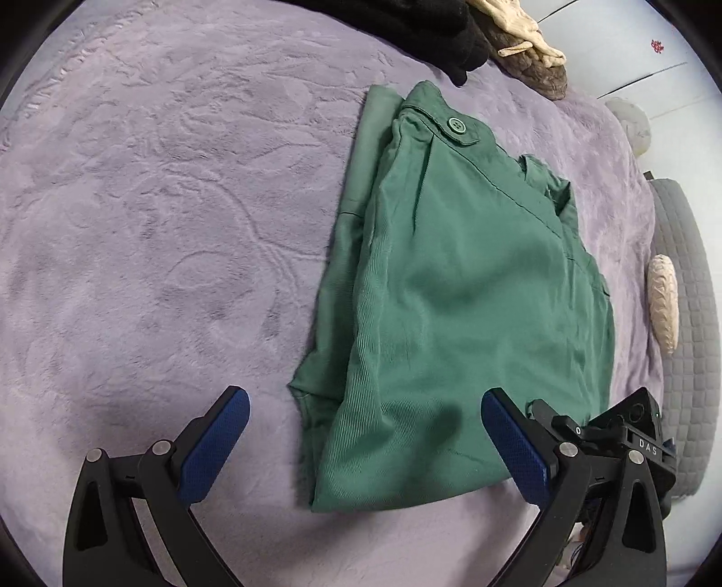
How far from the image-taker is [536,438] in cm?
6.8

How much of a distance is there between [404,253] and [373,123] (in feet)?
0.297

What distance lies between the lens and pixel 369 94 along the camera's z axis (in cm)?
15.9

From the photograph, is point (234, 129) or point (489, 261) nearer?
point (234, 129)

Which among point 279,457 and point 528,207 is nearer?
point 279,457

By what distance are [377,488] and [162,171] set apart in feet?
0.624

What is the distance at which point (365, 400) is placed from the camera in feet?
0.381

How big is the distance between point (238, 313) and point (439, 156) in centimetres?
15.9

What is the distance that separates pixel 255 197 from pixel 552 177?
0.394m

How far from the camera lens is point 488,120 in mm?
258

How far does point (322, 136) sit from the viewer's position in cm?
14.5

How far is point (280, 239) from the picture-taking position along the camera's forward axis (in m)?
0.129

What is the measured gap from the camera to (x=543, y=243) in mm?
214

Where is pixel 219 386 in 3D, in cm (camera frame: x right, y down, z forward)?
(-6.3, 3.5, 10.8)

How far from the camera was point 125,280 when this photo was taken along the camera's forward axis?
3.57 inches

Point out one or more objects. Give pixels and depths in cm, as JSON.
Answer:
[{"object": "embossed lilac plush bedspread", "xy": [158, 217], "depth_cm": 10.0}, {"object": "folded green cotton garment", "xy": [460, 297], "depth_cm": 17.1}]

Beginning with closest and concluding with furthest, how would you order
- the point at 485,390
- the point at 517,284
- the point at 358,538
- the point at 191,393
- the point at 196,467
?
the point at 196,467
the point at 191,393
the point at 358,538
the point at 485,390
the point at 517,284

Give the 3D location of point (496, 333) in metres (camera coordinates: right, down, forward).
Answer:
(0.096, 0.019, 0.183)
